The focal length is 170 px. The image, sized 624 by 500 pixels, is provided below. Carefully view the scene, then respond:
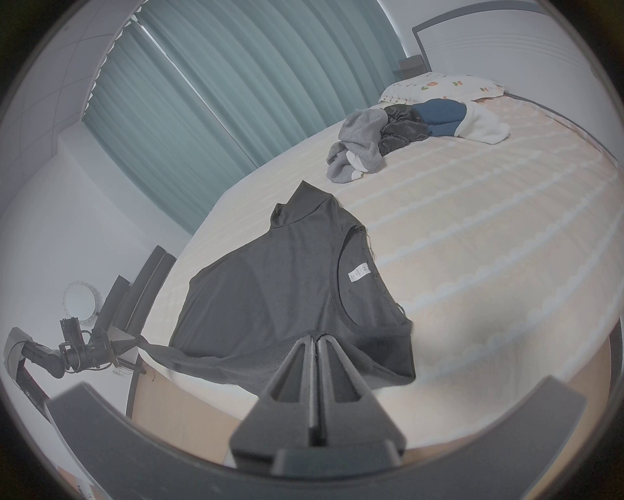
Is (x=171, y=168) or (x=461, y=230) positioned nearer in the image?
(x=461, y=230)

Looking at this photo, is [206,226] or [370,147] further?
[206,226]

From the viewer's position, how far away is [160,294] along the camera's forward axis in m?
0.75

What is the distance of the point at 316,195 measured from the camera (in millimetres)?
419

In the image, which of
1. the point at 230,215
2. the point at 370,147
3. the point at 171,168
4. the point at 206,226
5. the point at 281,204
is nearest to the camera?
the point at 370,147

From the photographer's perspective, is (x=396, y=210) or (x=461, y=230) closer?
(x=461, y=230)

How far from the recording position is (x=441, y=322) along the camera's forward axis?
14.5 centimetres

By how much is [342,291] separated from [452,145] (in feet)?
1.46

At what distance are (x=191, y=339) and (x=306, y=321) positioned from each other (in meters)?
0.34

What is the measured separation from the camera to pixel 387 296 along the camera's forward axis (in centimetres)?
19.7

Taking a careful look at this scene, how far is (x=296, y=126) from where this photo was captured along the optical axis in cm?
130.8

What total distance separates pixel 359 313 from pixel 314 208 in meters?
0.27

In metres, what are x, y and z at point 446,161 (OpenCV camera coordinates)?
(0.293, -0.192, 0.278)

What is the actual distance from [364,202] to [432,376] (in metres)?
0.31

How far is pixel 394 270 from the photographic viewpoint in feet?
0.71

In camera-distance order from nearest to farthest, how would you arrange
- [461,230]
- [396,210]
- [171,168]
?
[461,230] → [396,210] → [171,168]

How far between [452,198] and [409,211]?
0.261ft

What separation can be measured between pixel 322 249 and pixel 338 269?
0.187 ft

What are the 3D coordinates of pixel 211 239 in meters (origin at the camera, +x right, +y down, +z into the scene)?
(-0.483, -0.051, 0.737)

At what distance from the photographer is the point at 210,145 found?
4.570ft

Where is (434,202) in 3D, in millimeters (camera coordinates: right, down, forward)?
(208, -80, 241)

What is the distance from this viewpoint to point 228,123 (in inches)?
49.04

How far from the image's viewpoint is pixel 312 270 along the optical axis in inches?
11.33
